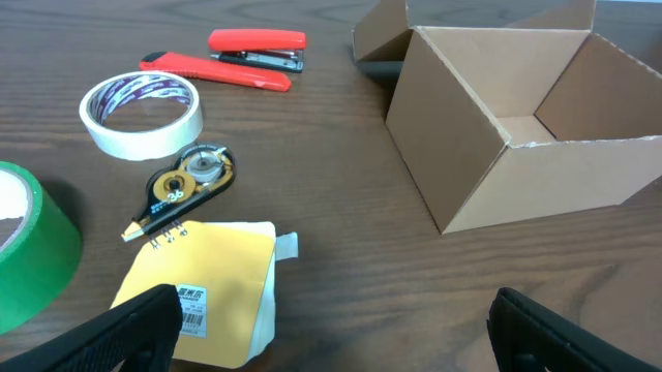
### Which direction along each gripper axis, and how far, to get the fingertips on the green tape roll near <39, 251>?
16.2 centimetres left, 4.1 centimetres down and 7.7 centimetres forward

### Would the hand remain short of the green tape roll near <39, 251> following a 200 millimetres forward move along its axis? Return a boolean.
False

